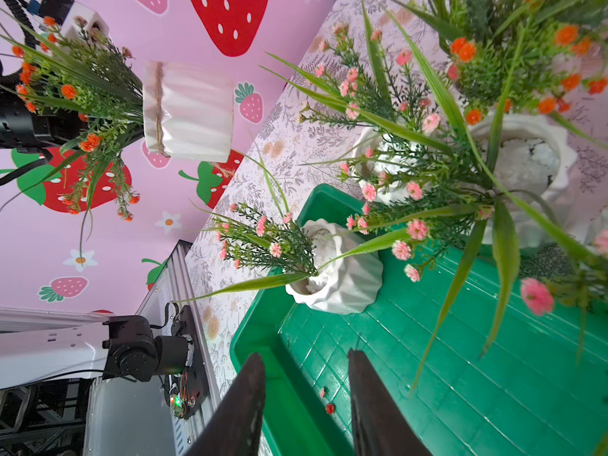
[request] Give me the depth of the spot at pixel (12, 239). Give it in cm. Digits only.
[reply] 54.4
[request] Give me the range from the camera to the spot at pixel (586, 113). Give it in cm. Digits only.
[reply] 22.0
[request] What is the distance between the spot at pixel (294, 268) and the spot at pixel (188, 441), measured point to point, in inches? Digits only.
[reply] 15.6
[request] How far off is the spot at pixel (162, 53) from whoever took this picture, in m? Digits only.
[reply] 0.508
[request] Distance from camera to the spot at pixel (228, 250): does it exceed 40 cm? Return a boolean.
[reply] false
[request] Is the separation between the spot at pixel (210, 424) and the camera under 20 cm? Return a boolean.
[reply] true
